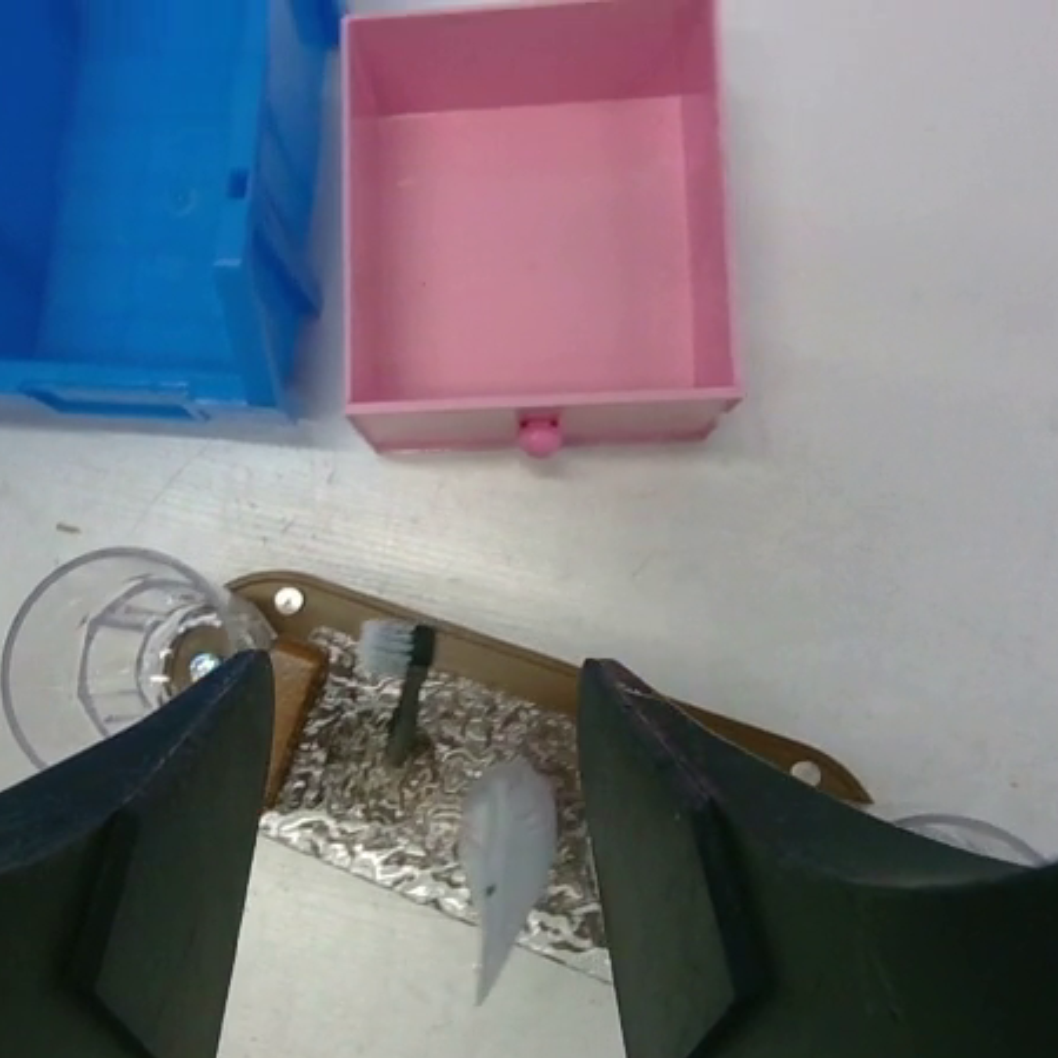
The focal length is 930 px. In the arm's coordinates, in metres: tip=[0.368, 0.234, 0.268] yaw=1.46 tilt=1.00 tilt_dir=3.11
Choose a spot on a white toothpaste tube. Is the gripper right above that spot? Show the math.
White toothpaste tube: at (511, 864)
Going straight down, the gripper lands at: (483, 681)
Gap right in the picture: about 0.012 m
Gap up in the picture: about -0.045 m
Picture right, in the arm's axes = (cos(yaw), sin(yaw)) = (cos(1.46), sin(1.46)) = (0.111, 0.994)
Picture up, in the arm's axes = (-sin(yaw), cos(yaw)) = (-0.994, 0.111)
Move = gap right * picture right + gap up * picture up = 0.012 * (0.111, 0.994) + (-0.045) * (-0.994, 0.111) = (0.046, 0.007) m
Target = tip + move = (0.368, 0.234) + (0.046, 0.007) = (0.414, 0.241) m
Distance to move = sqrt(0.046^2 + 0.007^2) = 0.047 m
Lined up (within 0.02 m)? 0.047 >= 0.02, so no
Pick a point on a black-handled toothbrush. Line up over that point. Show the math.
Black-handled toothbrush: at (407, 708)
Going straight down, the gripper lands at: (483, 681)
Gap right in the picture: about -0.020 m
Gap up in the picture: about -0.009 m
Picture right, in the arm's axes = (cos(yaw), sin(yaw)) = (cos(1.46), sin(1.46)) = (0.111, 0.994)
Picture up, in the arm's axes = (-sin(yaw), cos(yaw)) = (-0.994, 0.111)
Move = gap right * picture right + gap up * picture up = -0.020 * (0.111, 0.994) + (-0.009) * (-0.994, 0.111) = (0.007, -0.021) m
Target = tip + move = (0.368, 0.234) + (0.007, -0.021) = (0.375, 0.213) m
Distance to move = sqrt(0.007^2 + (-0.021)^2) = 0.022 m
Lined up before moving (within 0.02 m)? 0.022 >= 0.02, so no
